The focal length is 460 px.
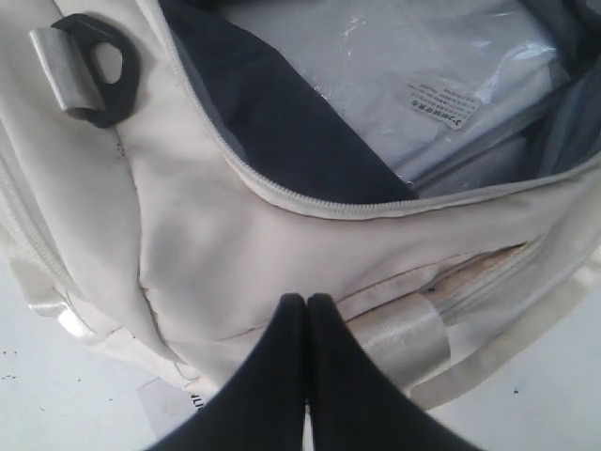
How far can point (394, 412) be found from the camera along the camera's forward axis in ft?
0.225

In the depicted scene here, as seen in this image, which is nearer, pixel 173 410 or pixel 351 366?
pixel 351 366

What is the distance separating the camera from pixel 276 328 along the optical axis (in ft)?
0.314

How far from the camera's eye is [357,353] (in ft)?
0.284

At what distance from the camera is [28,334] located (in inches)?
12.71

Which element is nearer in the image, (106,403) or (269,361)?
(269,361)

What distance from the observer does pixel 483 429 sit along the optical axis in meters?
0.328

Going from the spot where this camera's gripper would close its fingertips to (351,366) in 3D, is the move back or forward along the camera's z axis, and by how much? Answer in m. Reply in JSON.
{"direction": "back", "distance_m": 0.038}

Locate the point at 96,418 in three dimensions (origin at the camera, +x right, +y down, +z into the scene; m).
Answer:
(-0.135, 0.143, 0.311)

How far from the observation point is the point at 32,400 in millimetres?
311

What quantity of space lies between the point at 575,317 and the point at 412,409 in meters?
0.347

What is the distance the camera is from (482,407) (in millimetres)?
332

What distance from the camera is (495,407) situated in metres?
0.333

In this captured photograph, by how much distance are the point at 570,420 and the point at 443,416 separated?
9.3cm

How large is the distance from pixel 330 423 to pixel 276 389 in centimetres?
1.2

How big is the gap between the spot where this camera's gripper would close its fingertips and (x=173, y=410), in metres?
0.240

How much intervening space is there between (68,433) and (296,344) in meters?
0.293

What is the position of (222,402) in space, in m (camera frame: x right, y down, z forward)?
(-0.012, 0.030, 0.071)

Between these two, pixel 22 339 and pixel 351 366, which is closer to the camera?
pixel 351 366

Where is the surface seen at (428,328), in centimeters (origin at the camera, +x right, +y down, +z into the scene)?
(4.3, 4.1, 15.4)

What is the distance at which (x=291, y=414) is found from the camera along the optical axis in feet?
0.229

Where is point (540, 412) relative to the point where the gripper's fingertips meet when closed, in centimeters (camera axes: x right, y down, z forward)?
(17.1, 11.7, 21.5)

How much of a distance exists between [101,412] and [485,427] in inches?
10.38

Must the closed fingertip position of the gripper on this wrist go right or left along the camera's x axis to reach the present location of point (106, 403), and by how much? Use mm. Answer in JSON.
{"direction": "left", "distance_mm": 131}
